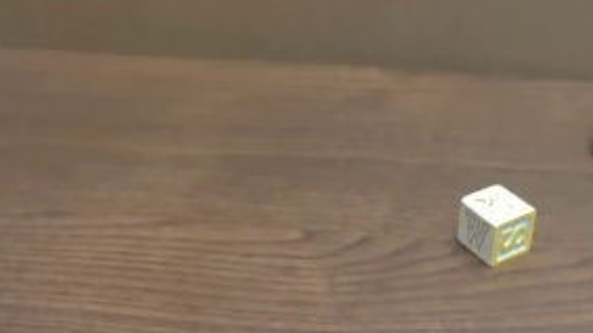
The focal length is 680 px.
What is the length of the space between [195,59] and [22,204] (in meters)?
0.249

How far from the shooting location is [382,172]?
462 mm

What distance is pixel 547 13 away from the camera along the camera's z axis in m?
0.570

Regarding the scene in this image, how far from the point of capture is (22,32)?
0.731 m

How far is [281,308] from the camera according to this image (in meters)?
0.353

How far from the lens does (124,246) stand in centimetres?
40.7

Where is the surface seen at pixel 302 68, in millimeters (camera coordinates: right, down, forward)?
(8, -89, 623)

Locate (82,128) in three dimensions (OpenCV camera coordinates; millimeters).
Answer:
(-159, -29, 540)

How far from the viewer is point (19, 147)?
0.517 m

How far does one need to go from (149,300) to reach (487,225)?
0.183 m

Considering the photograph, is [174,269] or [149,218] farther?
[149,218]

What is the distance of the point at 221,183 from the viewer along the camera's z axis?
461mm

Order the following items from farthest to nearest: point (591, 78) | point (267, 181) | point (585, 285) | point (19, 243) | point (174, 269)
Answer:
point (591, 78)
point (267, 181)
point (19, 243)
point (174, 269)
point (585, 285)

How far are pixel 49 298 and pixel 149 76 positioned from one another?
11.38 inches

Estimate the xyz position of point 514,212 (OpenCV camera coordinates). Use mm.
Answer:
(120, 25, 363)

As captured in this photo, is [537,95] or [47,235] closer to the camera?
[47,235]

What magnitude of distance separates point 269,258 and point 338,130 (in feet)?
0.521

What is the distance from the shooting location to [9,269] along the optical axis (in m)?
0.397

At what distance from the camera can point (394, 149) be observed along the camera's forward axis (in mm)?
489

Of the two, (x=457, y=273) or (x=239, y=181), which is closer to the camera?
(x=457, y=273)

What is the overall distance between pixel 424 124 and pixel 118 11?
1.113 ft

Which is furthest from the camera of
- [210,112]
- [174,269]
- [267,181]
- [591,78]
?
[591,78]

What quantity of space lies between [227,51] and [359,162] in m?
0.254
